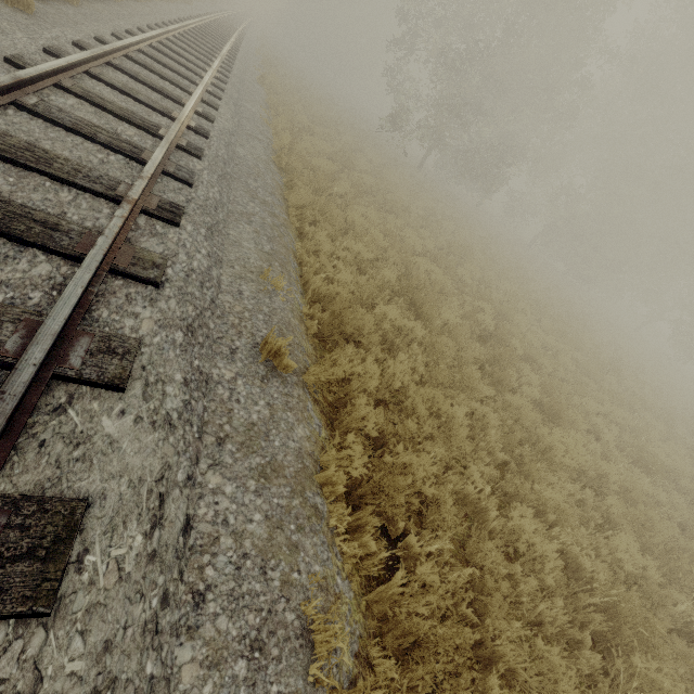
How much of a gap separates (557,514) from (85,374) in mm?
5689

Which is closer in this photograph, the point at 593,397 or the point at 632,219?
the point at 593,397

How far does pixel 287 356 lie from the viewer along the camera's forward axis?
12.4 ft

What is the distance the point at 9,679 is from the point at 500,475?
546 centimetres

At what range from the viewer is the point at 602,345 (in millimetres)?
17578

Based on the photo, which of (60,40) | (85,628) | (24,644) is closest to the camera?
(24,644)

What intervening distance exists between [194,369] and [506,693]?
12.9 ft

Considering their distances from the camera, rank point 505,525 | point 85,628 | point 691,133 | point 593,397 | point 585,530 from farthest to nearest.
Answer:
point 691,133 > point 593,397 > point 585,530 > point 505,525 > point 85,628

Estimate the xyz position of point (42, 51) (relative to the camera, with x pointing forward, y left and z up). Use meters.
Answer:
(5.39, 4.73, 4.59)

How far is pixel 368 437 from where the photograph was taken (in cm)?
411

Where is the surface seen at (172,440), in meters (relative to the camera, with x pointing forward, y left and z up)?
(2.36, 1.18, -0.64)

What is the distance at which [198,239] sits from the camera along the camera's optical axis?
4156 mm

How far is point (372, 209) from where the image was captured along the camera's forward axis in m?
10.6

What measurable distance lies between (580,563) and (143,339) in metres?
5.69

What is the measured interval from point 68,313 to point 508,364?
7543 mm

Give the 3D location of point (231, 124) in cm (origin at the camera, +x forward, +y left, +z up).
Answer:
(840, 280, 539)

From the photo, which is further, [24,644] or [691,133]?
[691,133]

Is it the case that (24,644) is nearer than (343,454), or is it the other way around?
(24,644)

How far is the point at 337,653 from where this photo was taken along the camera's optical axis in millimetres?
2205

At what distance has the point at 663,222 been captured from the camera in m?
25.7

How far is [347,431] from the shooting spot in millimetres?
3951

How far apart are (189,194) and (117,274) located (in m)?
2.24
